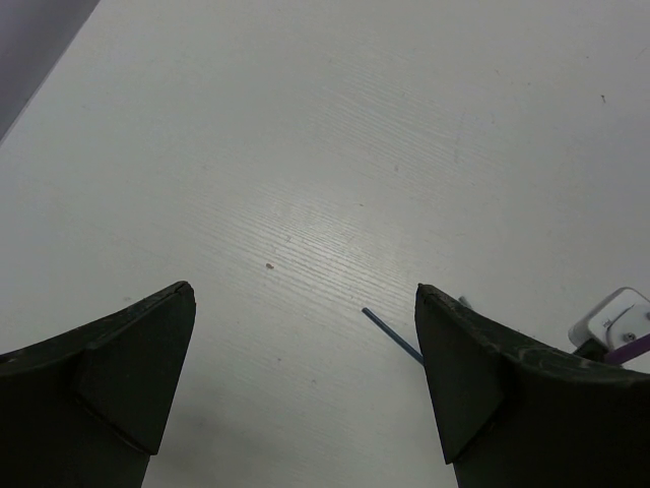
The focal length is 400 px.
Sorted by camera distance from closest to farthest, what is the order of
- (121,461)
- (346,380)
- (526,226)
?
(121,461)
(346,380)
(526,226)

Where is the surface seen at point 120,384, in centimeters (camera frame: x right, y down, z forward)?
(-4.7, 3.3, 9.5)

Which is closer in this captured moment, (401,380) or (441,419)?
(441,419)

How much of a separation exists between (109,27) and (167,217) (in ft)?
0.644

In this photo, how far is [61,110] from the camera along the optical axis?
1.159 ft

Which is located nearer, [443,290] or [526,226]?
[443,290]

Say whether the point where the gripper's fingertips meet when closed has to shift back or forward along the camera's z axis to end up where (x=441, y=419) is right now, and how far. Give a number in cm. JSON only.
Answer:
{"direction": "back", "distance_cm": 3.1}

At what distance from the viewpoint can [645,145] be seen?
42.9 cm

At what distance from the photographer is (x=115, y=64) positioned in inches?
14.50

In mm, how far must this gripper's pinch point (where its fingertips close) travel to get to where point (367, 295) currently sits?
215

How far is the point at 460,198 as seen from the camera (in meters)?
0.387

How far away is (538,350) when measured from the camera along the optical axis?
3.32 inches

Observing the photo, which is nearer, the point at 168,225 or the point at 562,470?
the point at 562,470

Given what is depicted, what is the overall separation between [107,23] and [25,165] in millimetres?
155

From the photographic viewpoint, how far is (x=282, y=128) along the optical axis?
37.7cm

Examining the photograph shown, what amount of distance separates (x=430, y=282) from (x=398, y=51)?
24.0cm

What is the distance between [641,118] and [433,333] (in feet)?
1.565

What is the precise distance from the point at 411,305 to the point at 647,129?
34.0 centimetres

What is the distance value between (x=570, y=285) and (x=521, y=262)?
54 mm

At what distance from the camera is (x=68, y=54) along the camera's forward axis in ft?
1.197

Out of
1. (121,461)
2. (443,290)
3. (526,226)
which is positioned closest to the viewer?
(121,461)

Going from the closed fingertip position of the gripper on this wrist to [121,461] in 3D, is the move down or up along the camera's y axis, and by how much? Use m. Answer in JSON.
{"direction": "down", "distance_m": 0.035}

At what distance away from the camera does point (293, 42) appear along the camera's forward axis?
397 millimetres

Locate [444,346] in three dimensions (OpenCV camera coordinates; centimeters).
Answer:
(3.6, 2.8, 11.4)

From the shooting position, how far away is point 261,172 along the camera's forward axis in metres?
0.366

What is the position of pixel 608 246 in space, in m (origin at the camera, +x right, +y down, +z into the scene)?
(0.295, -0.001, 0.399)

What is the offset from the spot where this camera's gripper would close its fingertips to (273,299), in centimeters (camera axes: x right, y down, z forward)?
(-3.2, 2.8, 19.6)
